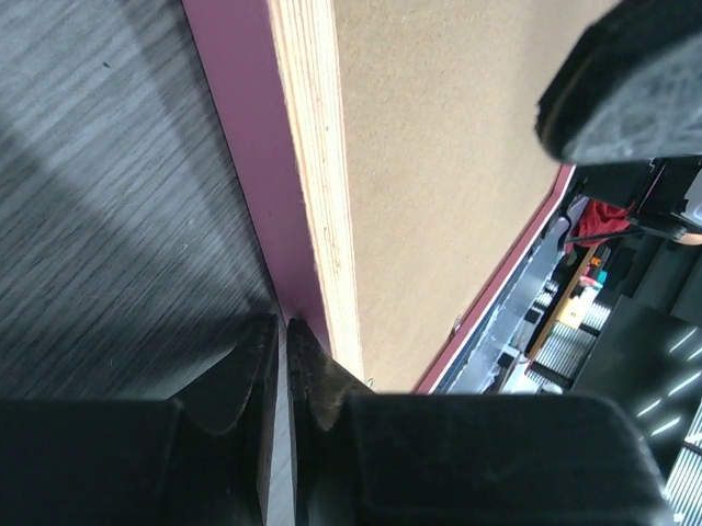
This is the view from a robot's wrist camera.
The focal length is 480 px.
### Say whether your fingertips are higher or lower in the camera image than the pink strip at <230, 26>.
lower

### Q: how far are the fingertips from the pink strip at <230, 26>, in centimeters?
9.1 cm

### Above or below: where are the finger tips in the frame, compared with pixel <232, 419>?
above

